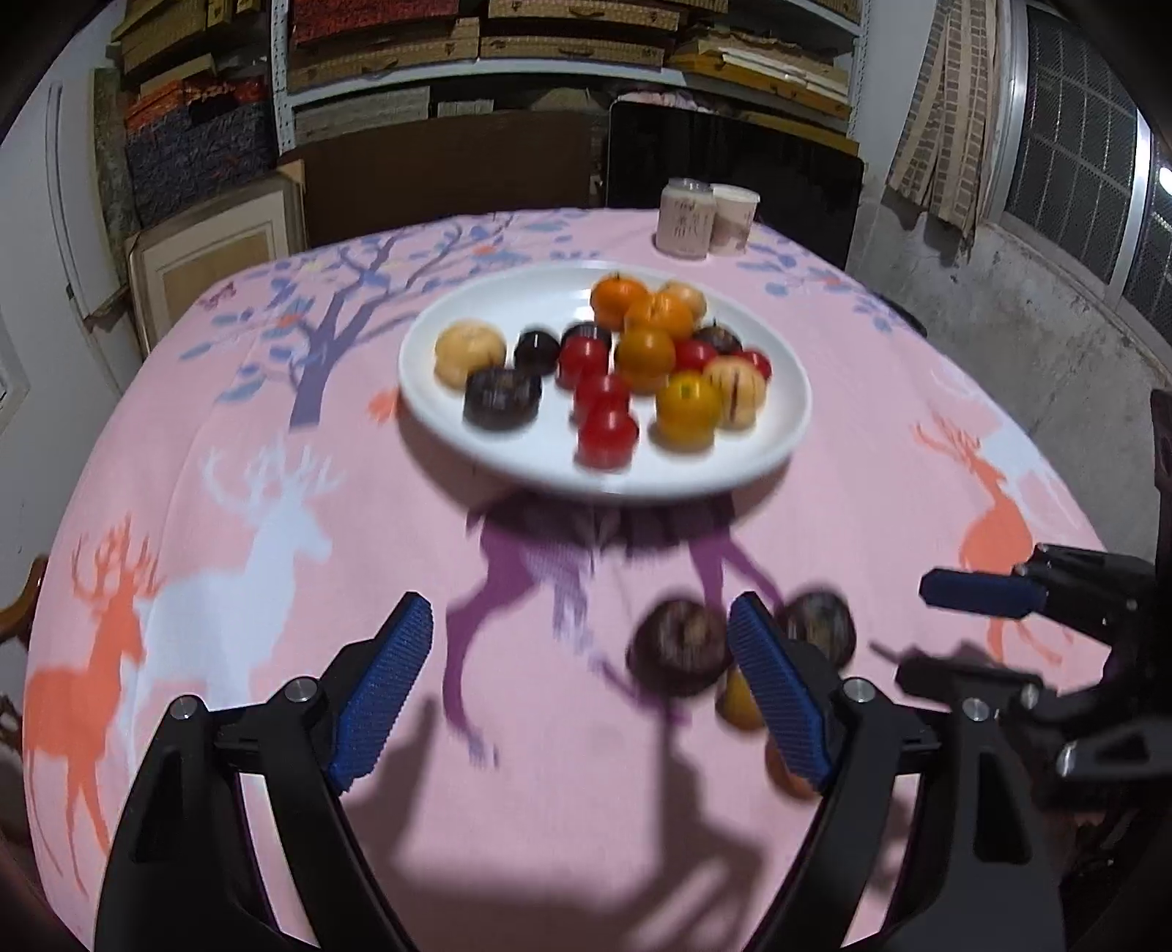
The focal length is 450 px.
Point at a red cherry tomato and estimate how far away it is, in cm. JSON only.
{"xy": [608, 438], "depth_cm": 21.4}
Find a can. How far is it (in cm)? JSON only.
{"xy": [685, 203], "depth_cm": 42.6}
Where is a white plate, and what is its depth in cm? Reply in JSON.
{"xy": [543, 295], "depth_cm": 34.1}
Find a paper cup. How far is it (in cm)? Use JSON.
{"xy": [734, 203], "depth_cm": 44.2}
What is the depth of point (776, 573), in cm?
20.2
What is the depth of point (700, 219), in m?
0.439
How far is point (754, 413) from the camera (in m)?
0.246
